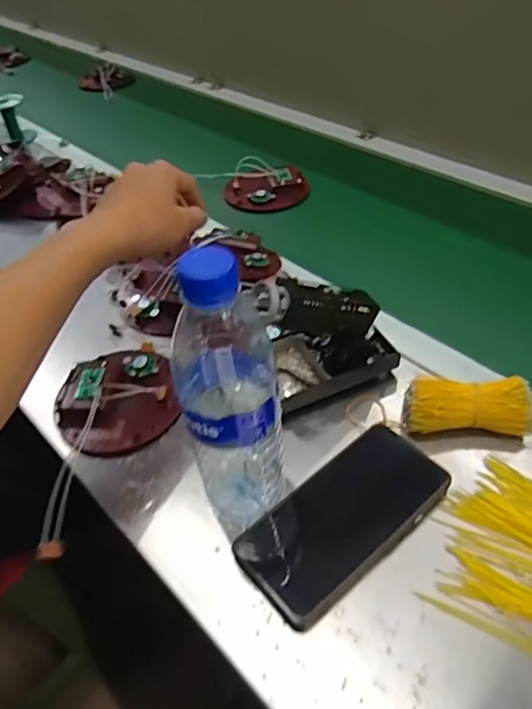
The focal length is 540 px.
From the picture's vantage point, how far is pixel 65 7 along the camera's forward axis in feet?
4.58

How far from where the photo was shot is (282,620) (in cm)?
36.7

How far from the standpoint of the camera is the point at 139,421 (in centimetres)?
49.2

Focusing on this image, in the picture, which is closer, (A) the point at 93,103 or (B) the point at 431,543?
(B) the point at 431,543

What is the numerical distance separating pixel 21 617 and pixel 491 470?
2.677 ft

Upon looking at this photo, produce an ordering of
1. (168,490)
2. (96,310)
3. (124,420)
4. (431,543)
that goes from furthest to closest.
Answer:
(96,310) > (124,420) > (168,490) > (431,543)

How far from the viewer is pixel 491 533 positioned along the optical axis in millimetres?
397

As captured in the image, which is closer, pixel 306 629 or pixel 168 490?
pixel 306 629

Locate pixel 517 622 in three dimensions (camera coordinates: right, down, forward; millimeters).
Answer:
(165, 176, 354)

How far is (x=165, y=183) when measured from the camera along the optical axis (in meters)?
0.48

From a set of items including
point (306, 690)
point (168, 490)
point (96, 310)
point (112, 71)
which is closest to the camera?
point (306, 690)

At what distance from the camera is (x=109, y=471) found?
46.8 cm

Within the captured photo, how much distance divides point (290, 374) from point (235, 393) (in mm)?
143

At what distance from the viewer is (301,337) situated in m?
0.53

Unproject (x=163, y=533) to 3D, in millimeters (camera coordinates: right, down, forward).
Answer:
(-78, 137, 410)

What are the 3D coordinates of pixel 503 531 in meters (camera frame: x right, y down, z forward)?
(0.176, 0.130, 0.398)

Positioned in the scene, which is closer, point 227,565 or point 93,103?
point 227,565

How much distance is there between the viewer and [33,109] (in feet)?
4.53

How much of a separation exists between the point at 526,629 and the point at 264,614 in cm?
17.2

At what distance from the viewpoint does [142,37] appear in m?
1.45

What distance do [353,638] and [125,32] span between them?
157.2 centimetres

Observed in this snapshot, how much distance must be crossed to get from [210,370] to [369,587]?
7.40 inches

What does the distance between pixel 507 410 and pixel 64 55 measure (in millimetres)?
1456
